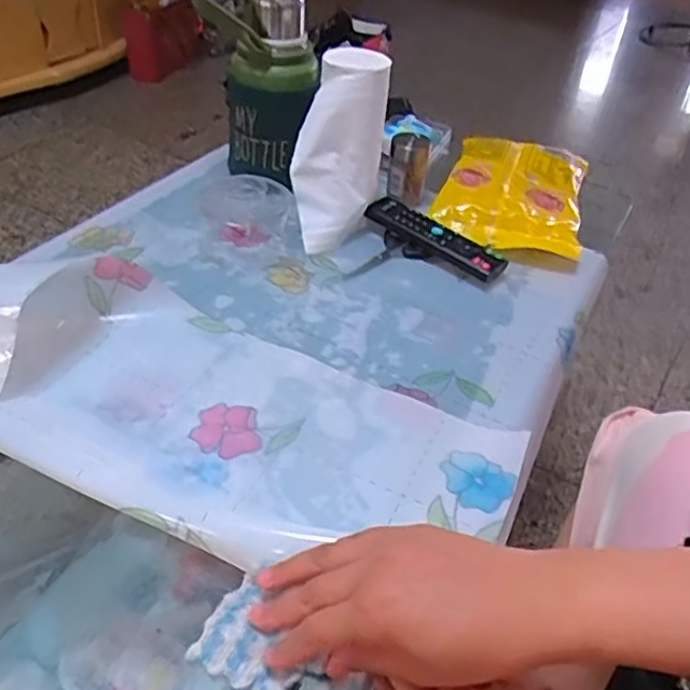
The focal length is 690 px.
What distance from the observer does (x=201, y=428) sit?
21.18 inches

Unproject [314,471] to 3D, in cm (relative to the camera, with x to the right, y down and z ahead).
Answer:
(-2.3, 9.4, 51.3)

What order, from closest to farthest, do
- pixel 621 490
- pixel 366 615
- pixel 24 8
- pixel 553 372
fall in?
1. pixel 366 615
2. pixel 621 490
3. pixel 553 372
4. pixel 24 8

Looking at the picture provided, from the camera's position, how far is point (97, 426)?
0.53 metres

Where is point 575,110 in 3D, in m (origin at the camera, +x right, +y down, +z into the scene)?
(0.801, -0.816, 2.403)

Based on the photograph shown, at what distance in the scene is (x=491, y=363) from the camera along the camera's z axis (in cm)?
62.4

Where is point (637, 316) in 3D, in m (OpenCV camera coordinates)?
(0.617, -0.060, 1.456)

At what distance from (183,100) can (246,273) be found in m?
1.43

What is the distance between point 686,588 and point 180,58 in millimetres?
2022

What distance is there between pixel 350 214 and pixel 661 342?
1005 millimetres

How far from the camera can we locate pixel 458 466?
527mm

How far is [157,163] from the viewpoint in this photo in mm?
1707

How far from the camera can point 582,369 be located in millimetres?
1303

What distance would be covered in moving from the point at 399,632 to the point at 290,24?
62.2cm

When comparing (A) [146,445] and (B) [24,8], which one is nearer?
(A) [146,445]

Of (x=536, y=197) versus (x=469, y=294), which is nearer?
(x=469, y=294)

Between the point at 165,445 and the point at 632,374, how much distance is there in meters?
1.07

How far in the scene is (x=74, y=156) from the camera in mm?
1699

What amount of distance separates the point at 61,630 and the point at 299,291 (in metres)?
0.44

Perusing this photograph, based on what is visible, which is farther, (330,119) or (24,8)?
(24,8)

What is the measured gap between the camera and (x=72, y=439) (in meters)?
0.51

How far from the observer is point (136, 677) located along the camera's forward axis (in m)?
0.69

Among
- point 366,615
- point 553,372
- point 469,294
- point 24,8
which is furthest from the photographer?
point 24,8
